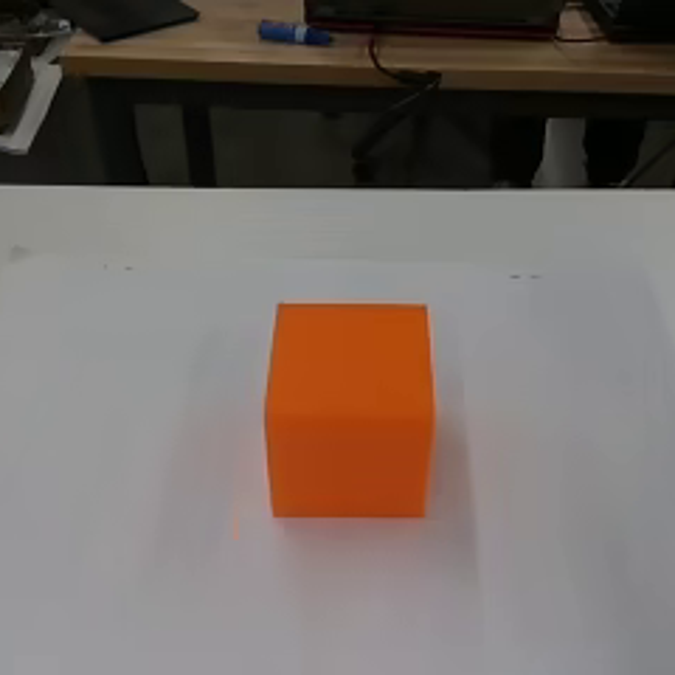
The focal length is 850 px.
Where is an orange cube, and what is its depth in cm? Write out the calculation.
Pixel: (350, 412)
Edge pixels: (265, 410), (434, 410)
Size in the image = 434 - 265 = 169 px
Real size: about 5.0 cm
Distance = focal length * real size / size in the image = 850 * 5.0 / 169 = 25.1 cm
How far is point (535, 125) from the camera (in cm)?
198.6
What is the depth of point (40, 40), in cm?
161.3
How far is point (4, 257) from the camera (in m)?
0.653
